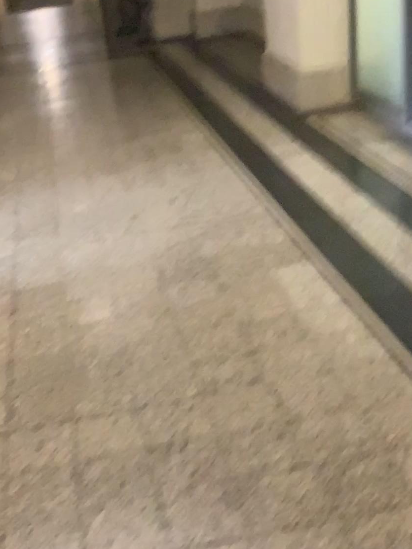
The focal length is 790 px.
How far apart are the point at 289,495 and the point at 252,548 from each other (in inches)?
7.8

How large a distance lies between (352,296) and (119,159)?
88.3 inches

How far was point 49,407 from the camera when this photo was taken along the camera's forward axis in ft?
8.03

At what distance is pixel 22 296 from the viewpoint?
319 cm

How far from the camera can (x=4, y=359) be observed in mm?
2743

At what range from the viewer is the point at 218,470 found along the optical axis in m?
2.11

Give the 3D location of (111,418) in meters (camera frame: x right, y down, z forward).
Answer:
(-0.28, 0.43, 2.37)

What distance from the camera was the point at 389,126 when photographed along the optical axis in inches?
188

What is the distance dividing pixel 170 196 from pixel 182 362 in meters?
1.63

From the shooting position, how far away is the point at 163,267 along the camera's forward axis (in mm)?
3314

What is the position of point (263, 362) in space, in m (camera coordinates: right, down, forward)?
(0.18, 0.29, 2.57)

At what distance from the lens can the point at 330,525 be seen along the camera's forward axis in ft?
6.19

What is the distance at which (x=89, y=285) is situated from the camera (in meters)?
3.22

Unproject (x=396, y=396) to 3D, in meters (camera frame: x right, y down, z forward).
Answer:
(0.55, 0.35, 2.34)

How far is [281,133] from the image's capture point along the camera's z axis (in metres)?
4.96
